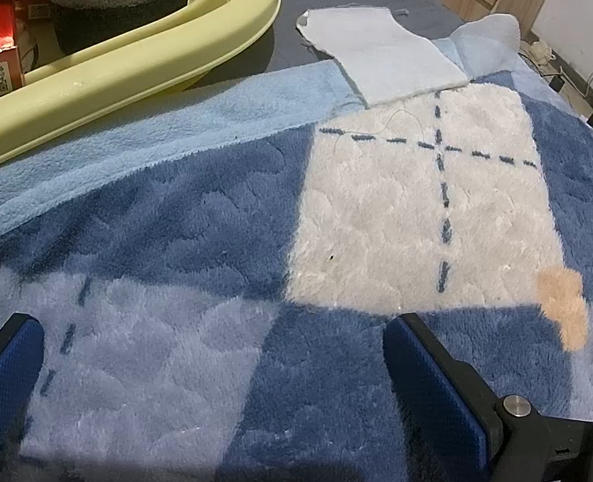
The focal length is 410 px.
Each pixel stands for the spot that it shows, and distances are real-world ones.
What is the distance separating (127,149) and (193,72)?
39 mm

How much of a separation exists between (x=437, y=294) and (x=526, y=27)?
2.008 m

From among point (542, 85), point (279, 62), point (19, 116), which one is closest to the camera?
point (19, 116)

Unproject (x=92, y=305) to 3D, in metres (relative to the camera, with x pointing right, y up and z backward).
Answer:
(-0.058, -0.020, -0.109)

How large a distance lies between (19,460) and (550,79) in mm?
1812

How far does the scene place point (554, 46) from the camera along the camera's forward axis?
1524mm

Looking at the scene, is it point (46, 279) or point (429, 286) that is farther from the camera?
point (429, 286)

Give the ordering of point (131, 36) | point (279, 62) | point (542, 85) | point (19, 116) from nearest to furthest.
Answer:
point (19, 116) < point (131, 36) < point (279, 62) < point (542, 85)

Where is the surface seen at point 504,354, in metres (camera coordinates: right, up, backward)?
(0.070, -0.038, -0.123)

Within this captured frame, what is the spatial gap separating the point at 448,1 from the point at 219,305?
185.6 centimetres

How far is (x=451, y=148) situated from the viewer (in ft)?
0.559

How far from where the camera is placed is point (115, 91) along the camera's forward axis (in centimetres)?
12.5

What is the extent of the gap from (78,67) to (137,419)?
11.3 cm

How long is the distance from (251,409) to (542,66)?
1863 mm

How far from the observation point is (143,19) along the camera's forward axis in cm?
14.3

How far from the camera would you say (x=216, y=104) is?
0.153m

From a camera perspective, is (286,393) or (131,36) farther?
(131,36)

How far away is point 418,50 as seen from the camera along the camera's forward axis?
8.23 inches

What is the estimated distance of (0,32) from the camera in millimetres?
95

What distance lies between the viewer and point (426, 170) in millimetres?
160

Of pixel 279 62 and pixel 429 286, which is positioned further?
pixel 279 62

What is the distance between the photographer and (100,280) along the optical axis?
0.113m

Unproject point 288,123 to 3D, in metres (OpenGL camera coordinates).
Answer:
(-0.002, 0.045, -0.158)
